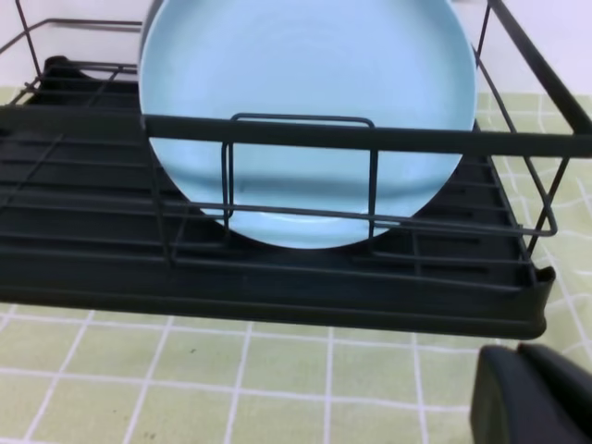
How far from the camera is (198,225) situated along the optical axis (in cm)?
37.8

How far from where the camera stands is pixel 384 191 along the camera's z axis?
35.6 centimetres

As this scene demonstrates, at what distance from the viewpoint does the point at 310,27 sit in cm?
31.8

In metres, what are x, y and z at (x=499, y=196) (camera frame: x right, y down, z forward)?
(0.155, -0.031, 0.412)

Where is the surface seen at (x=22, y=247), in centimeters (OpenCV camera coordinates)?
(-16.3, 0.5, 35.0)

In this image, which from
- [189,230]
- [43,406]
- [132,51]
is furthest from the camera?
[132,51]

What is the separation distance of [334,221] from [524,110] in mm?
301

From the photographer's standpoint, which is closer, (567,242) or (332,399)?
(332,399)

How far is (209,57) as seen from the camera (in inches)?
13.16

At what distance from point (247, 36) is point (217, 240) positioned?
0.13 m

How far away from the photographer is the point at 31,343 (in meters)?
0.30

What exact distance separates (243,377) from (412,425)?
0.285ft

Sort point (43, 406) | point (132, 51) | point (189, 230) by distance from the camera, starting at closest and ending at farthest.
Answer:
point (43, 406) → point (189, 230) → point (132, 51)

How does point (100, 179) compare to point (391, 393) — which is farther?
point (100, 179)

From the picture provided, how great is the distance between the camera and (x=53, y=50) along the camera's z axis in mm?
575

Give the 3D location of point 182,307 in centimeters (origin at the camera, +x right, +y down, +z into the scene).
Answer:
(-5.9, 3.9, 32.0)

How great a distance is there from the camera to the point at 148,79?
342 millimetres

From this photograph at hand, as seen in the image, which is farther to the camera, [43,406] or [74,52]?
[74,52]

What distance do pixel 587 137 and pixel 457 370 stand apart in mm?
135

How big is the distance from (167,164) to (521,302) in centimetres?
22.8

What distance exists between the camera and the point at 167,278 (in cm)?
33.4

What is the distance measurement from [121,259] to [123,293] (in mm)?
31

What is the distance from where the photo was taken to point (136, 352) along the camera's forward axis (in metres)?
0.30
